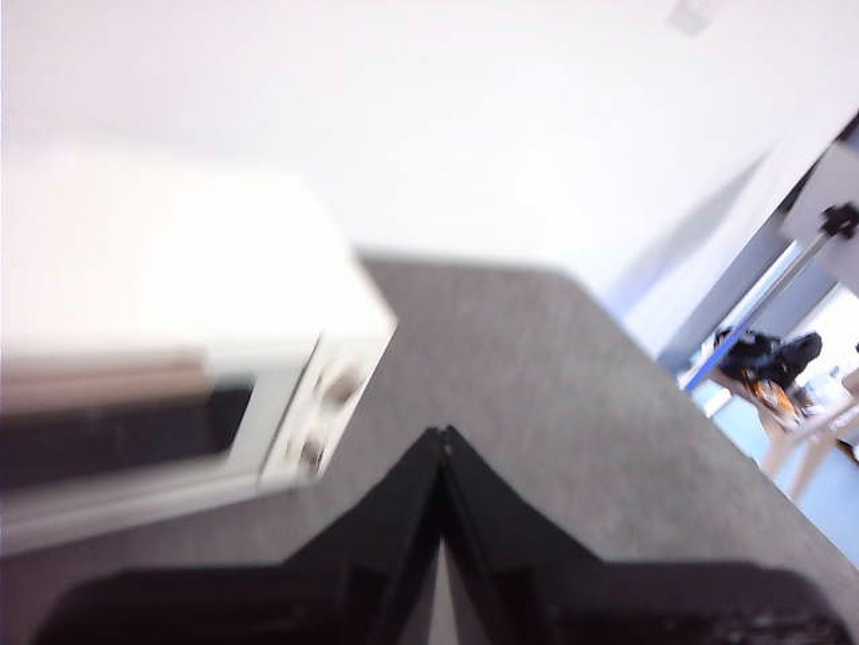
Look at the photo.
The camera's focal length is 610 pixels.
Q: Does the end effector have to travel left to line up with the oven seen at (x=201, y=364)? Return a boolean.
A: True
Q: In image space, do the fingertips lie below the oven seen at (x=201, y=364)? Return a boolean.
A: True.
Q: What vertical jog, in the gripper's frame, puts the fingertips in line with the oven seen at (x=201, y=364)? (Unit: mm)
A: It's 87 mm down in the gripper's frame.
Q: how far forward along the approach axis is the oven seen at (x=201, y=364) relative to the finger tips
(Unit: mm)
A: I'd say 244 mm.
